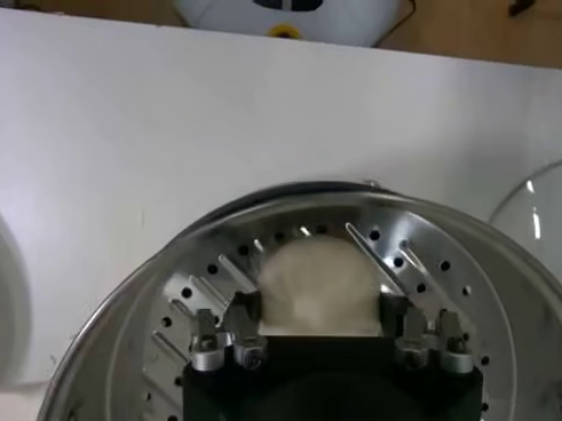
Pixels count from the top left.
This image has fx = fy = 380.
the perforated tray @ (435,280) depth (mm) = 250
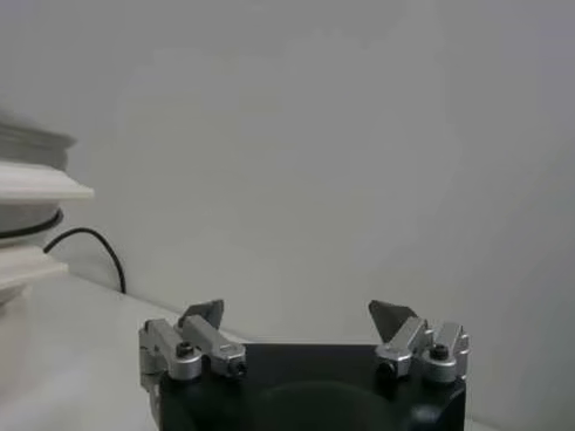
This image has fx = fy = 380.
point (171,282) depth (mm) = 569
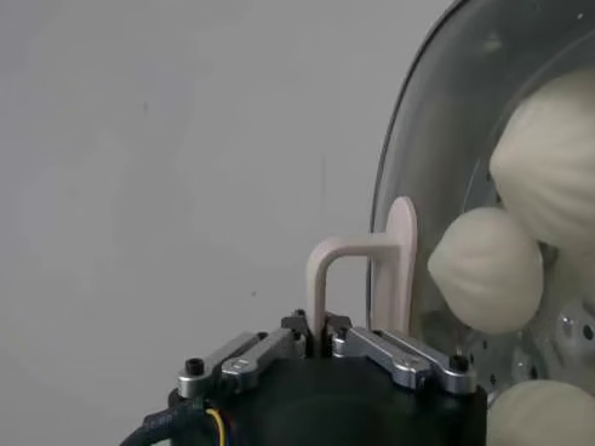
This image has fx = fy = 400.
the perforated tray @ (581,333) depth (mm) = 199
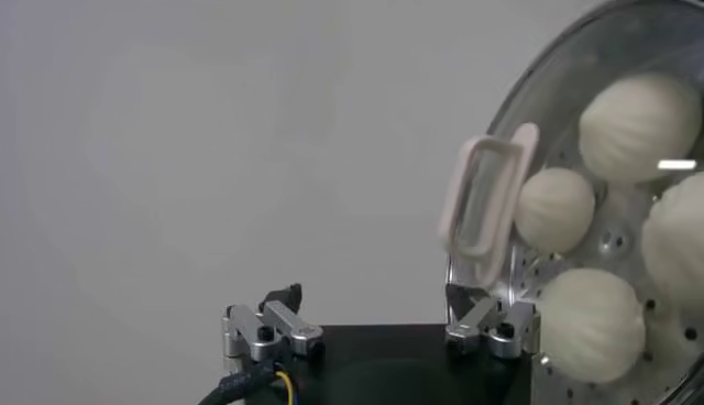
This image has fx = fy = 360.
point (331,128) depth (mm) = 572
